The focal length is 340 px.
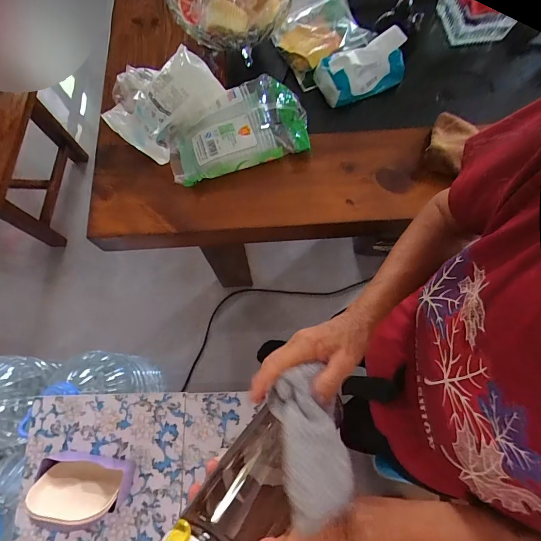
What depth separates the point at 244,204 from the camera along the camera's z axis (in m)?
0.599

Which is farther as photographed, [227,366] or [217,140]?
[227,366]

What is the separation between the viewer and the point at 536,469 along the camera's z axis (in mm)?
237

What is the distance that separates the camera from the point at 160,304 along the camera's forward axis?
141.8cm

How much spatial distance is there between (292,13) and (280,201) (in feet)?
1.320

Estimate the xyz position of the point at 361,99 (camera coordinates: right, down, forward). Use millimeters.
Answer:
(183, -344, 689)

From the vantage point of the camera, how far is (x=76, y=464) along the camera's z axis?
59.7cm

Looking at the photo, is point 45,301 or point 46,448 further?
point 45,301

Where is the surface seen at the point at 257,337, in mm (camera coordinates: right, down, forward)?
(-48, 251, 1286)

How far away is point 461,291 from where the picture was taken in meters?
0.315

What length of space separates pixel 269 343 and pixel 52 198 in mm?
995

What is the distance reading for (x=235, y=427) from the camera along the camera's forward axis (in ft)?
2.143

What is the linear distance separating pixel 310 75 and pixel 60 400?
804 millimetres

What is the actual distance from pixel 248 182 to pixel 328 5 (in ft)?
1.565

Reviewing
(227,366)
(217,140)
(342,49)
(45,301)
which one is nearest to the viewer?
(217,140)

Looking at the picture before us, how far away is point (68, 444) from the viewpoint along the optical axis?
2.122ft

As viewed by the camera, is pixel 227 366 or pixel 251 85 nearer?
pixel 251 85

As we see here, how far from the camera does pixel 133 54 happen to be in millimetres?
722

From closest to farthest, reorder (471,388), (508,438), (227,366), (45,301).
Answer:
(508,438) < (471,388) < (227,366) < (45,301)

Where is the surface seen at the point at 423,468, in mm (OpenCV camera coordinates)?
(188, 243, 421)

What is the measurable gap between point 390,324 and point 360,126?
1.601ft

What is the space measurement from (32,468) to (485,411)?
757mm

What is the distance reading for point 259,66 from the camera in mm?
687
